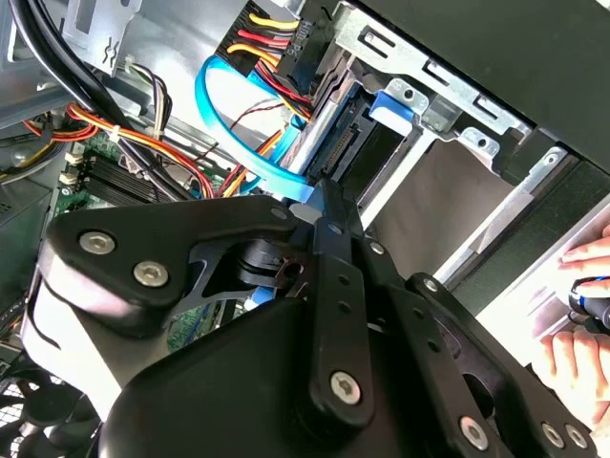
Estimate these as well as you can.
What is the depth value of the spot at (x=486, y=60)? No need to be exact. I'd estimate 12 cm.
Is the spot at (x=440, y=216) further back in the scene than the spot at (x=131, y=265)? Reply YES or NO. YES
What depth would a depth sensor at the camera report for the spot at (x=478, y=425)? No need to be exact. Around 7 cm.
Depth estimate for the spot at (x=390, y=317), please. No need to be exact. Somewhere near 9 cm.
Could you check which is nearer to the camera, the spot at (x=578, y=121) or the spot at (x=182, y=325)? It's the spot at (x=578, y=121).
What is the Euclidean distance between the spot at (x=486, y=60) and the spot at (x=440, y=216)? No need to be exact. 12 cm or so.
